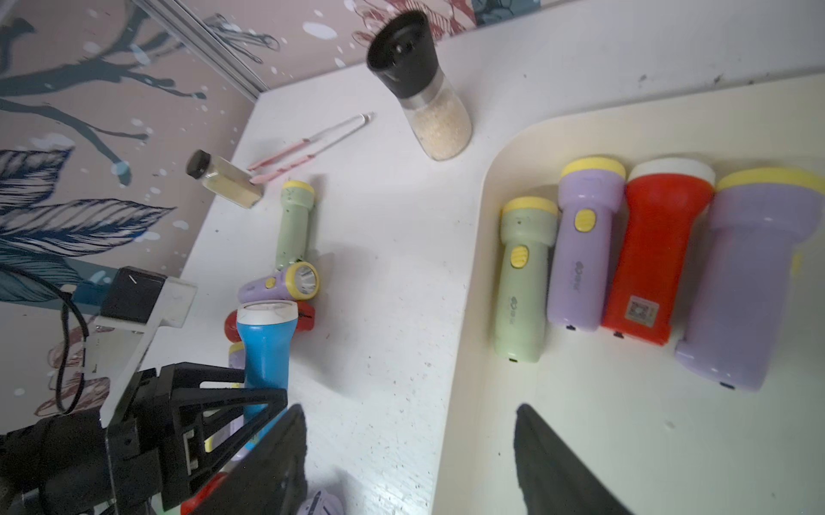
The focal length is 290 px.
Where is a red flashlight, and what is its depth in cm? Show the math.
Pixel: (668, 194)
Edge pixels: (640, 338), (676, 158)
Size in pixels = √((676 - 640)² + (338 - 158)²) = 184 px
True size ≈ 11.4 cm
Distance from the camera = focal length · true size / size in pixels = 290 · 11.4 / 184 = 18.0 cm
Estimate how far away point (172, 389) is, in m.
0.203
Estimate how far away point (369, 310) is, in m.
0.334
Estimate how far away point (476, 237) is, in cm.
21.1
